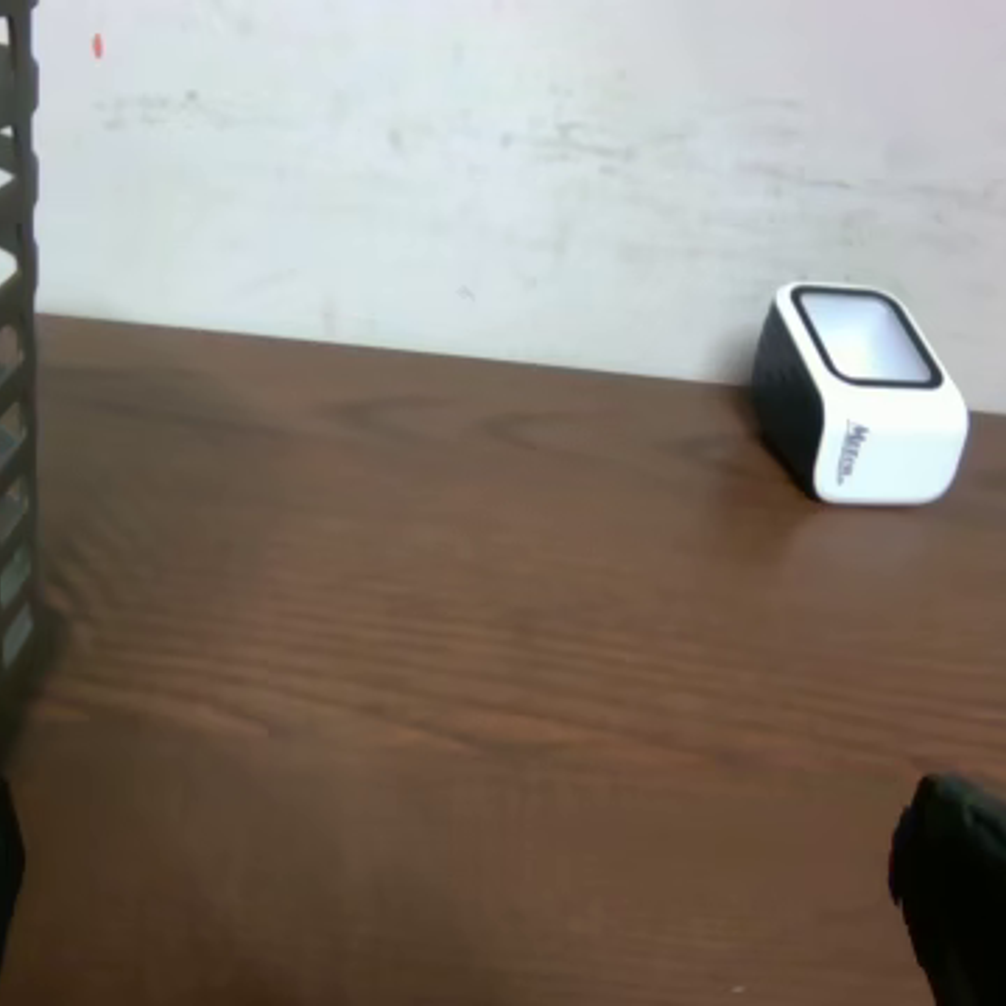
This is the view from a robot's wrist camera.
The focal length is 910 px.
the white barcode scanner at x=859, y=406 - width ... 0.122 metres
